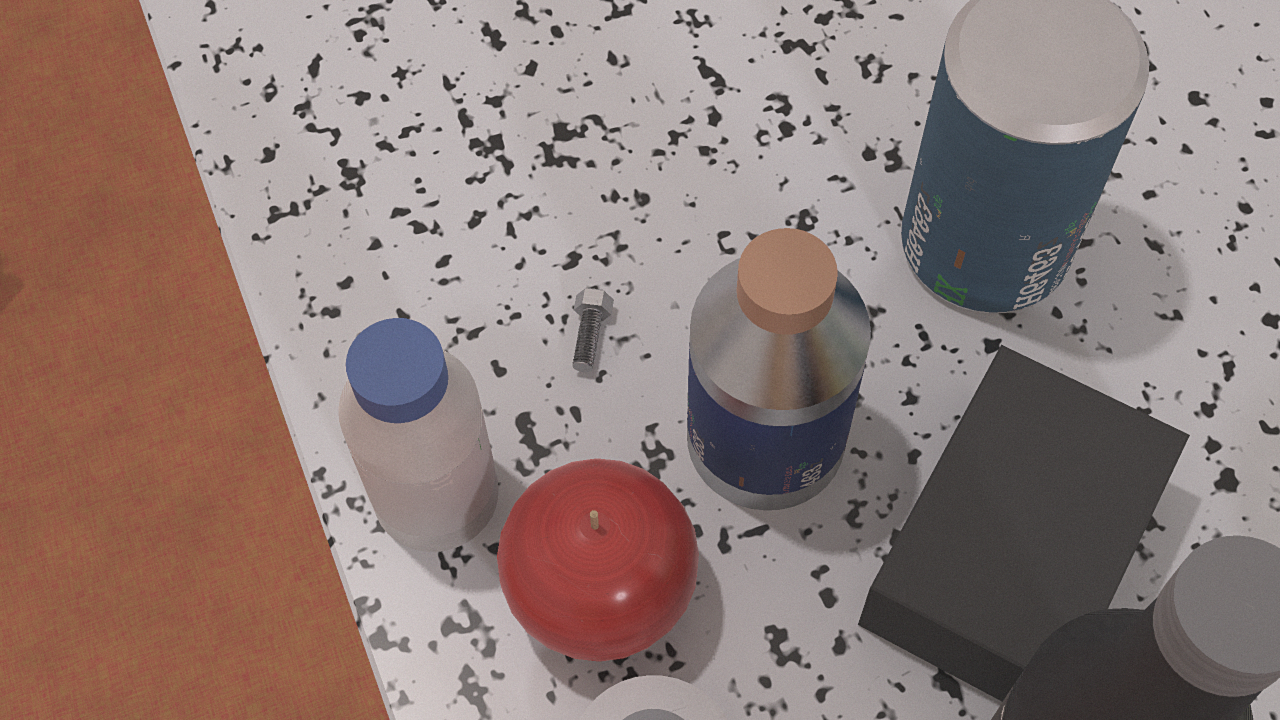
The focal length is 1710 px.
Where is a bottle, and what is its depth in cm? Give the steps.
Position in the image: (417, 436)
Edges: (352, 456), (482, 412)
Size in the image = sqrt((482 - 352)^2 + (456 - 412)^2) = 137 px
Real size ≈ 4.3 cm
Depth = focal length * real size / size in the image = 1710 * 4.3 / 137 = 53.7 cm
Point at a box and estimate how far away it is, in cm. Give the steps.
Position in the image: (1020, 523)
Edges: (949, 672), (1098, 391)
Size in the image = sqrt((1098 - 949)^2 + (672 - 391)^2) = 318 px
Real size ≈ 10.9 cm
Depth = focal length * real size / size in the image = 1710 * 10.9 / 318 = 58.6 cm
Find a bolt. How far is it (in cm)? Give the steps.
Position in the image: (590, 325)
Edges: (582, 371), (596, 289)
Size in the image = sqrt((596 - 582)^2 + (371 - 289)^2) = 83 px
Real size ≈ 3.2 cm
Depth = focal length * real size / size in the image = 1710 * 3.2 / 83 = 65.9 cm
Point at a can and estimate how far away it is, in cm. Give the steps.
Position in the image: (1019, 146)
Edges: (924, 127), (1110, 172)
Size in the image = sqrt((1110 - 924)^2 + (172 - 127)^2) = 191 px
Real size ≈ 6.3 cm
Depth = focal length * real size / size in the image = 1710 * 6.3 / 191 = 56.4 cm
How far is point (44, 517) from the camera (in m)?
1.455
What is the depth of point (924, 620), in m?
0.556
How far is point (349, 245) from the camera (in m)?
0.664
